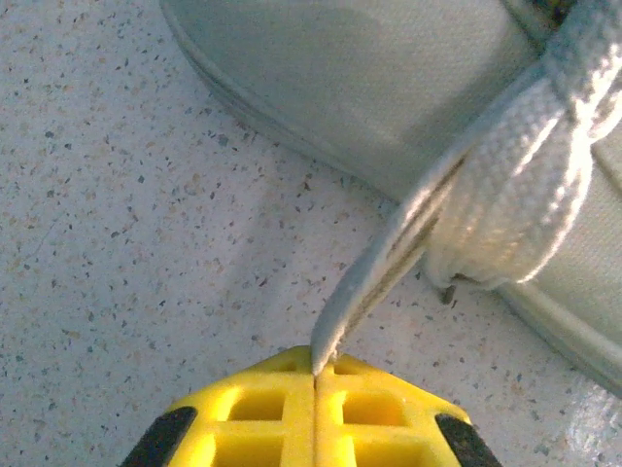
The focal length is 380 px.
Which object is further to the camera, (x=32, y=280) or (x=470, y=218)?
(x=32, y=280)

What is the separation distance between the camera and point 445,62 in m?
0.07

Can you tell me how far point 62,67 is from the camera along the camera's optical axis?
0.556 ft

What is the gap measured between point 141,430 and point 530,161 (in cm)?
16.3

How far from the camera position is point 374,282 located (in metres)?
0.07

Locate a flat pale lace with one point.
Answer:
(389,257)

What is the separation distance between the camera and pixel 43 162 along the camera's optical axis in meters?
0.17

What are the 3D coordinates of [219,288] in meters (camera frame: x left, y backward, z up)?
(0.036, -0.147, -0.021)

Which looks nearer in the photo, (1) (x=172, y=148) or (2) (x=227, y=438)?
(2) (x=227, y=438)

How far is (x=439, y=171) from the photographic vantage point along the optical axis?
6.6cm

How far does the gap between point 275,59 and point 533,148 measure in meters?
0.06

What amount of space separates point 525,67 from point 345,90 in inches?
1.40

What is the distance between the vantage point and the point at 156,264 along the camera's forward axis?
0.502 ft

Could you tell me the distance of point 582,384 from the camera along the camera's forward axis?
0.390 ft

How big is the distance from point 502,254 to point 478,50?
0.122 feet

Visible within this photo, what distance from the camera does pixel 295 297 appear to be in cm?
14.0

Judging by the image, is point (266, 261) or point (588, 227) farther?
point (266, 261)

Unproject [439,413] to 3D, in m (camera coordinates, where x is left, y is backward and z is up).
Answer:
(-0.022, -0.063, -0.030)
